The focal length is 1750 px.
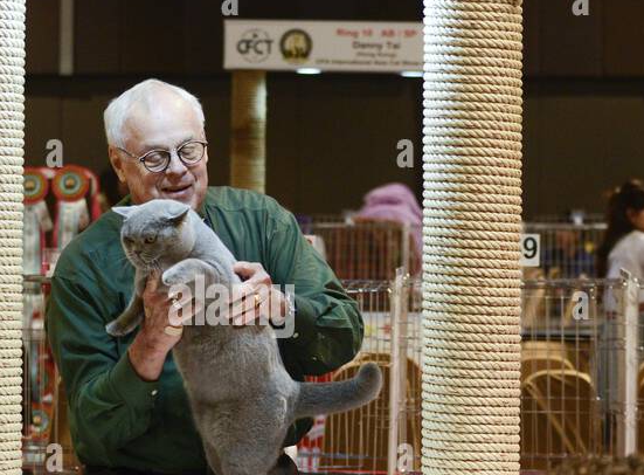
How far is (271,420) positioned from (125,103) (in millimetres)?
619

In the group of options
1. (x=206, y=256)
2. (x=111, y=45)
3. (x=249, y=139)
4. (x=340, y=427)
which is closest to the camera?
(x=206, y=256)

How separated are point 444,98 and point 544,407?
7.93ft

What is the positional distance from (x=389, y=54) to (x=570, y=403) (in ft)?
18.3

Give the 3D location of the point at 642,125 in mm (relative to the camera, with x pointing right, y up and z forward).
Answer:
(2397, 830, 13373)

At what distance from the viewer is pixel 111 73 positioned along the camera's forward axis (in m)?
13.1

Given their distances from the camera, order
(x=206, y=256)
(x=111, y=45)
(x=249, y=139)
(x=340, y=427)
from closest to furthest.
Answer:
1. (x=206, y=256)
2. (x=340, y=427)
3. (x=249, y=139)
4. (x=111, y=45)

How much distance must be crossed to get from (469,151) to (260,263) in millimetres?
437

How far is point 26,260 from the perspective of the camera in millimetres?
6800

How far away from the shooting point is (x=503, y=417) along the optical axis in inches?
126

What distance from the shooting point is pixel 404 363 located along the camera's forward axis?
16.5 feet

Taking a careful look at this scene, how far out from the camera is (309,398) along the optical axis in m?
3.15

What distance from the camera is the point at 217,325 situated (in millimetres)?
2955

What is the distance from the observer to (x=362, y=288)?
16.2 ft

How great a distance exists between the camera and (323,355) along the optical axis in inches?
126

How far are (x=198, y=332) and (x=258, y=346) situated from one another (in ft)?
0.36

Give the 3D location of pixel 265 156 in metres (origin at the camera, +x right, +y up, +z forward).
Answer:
(-0.42, 0.61, 13.27)

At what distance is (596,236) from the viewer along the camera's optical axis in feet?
38.3

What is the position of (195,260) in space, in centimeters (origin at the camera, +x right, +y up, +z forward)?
(-21, -4, 291)

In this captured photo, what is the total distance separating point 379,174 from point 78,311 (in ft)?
33.5

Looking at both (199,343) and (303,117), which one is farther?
(303,117)

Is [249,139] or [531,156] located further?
[531,156]

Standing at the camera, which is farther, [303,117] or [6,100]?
[303,117]
